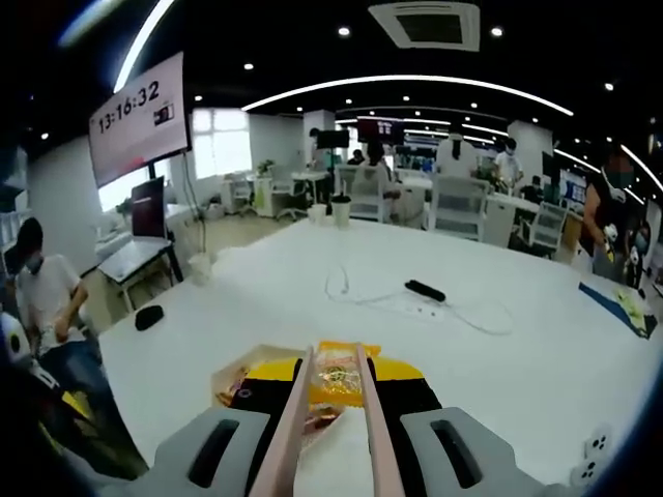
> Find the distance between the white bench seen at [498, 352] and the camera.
32.9cm
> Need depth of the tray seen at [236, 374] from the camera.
30.8cm
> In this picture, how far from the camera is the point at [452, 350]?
36.2cm
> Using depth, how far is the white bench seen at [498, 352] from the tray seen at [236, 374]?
50.6cm
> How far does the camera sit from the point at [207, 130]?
374.6cm
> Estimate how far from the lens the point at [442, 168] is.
182.2cm
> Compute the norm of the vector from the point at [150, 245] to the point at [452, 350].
98.2cm
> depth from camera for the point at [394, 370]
8.7cm
